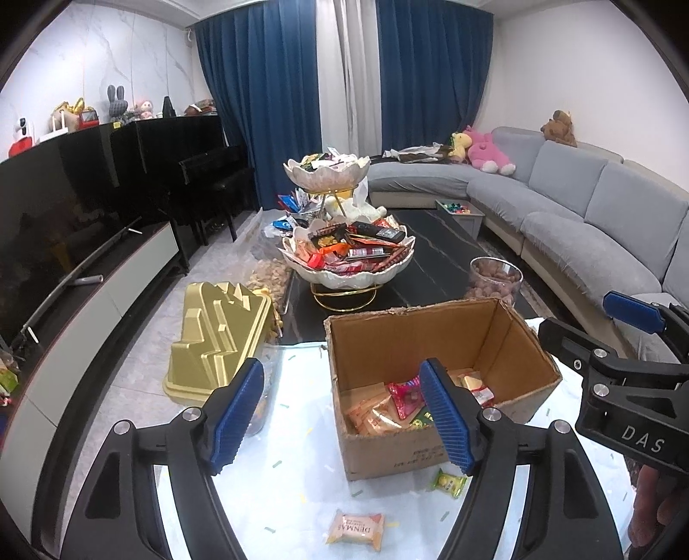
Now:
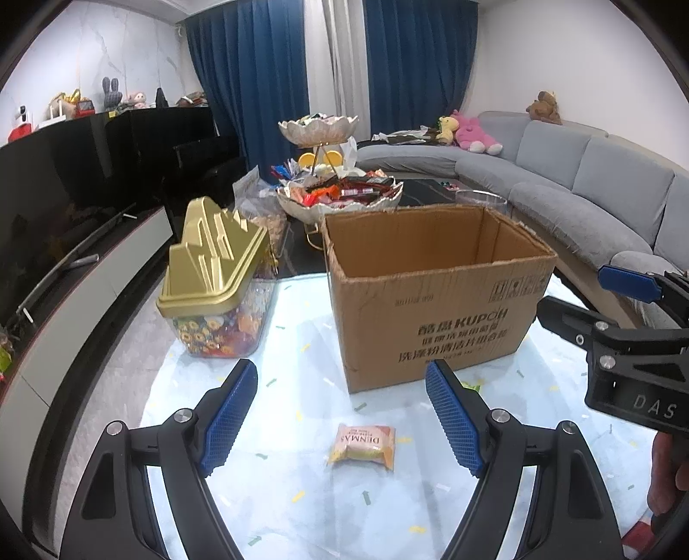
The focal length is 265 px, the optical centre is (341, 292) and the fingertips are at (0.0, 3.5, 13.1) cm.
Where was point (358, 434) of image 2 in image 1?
[352, 524]
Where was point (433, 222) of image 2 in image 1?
[443, 320]
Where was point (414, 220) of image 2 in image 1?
[423, 320]
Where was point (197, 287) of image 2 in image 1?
[202, 383]
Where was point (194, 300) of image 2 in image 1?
[200, 394]
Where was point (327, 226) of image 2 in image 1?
[332, 327]
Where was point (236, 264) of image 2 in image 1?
[239, 356]
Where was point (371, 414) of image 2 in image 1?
[366, 500]
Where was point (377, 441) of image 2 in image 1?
[368, 530]
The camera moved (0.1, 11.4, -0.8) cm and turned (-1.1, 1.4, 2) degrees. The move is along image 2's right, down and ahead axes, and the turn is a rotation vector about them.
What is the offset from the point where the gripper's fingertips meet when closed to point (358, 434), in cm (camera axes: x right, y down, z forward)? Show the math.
In image 1: (352, 524)
Lens distortion: too large to triangulate
Depth by eye ~ 21.5 cm
Right of the camera ~ 1.5 cm
Down from the camera ~ 12.8 cm
From the fingertips = (right, down, depth) - fingertips = (1.5, 12.8, 21.5) - (0.0, 3.5, 13.1) = (1.5, 9.3, 8.4) cm
Between the fingers? no
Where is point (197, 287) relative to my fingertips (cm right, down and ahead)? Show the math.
In image 1: (202, 383)
Lens distortion: too large to triangulate
Depth by eye ~ 27.5 cm
Right of the camera ~ -16.6 cm
Down from the camera ~ -0.6 cm
From the fingertips = (right, down, depth) - fingertips = (-16.6, -0.6, 27.5) - (0.0, 3.5, 13.1) = (-16.6, -4.1, 14.4) cm
Between the fingers? no
